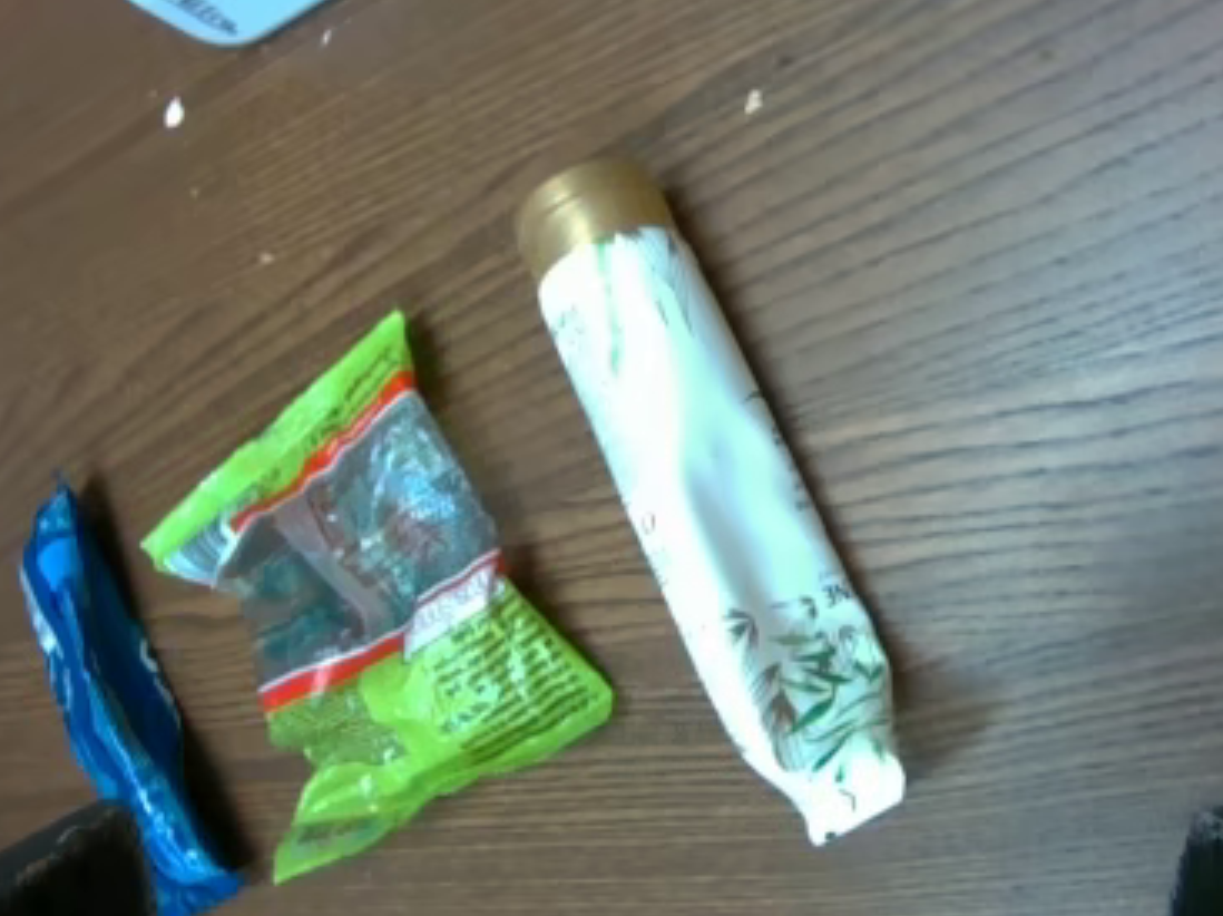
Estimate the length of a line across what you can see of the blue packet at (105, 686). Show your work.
True size ≈ 18.2 cm
Edges: (34, 522), (202, 908)
Apparent size = √((202 − 34)² + (908 − 522)²) = 421 px
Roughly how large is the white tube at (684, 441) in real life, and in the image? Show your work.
True size ≈ 19.9 cm
Edges: (558, 179), (866, 817)
Apparent size = √((866 − 558)² + (817 − 179)²) = 708 px
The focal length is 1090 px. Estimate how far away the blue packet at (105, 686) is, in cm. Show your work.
Distance from the camera = focal length × true size / apparent size = 1090 × 18.2 / 421 = 47.1 cm
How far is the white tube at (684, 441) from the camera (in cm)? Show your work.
Distance from the camera = focal length × true size / apparent size = 1090 × 19.9 / 708 = 30.6 cm
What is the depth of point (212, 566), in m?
0.409
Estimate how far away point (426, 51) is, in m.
0.401
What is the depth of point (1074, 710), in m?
0.301
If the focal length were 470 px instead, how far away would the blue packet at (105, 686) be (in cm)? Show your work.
Distance from the camera = focal length × true size / apparent size = 470 × 18.2 / 421 = 20.3 cm
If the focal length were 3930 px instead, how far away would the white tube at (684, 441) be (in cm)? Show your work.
Distance from the camera = focal length × true size / apparent size = 3930 × 19.9 / 708 = 110.5 cm
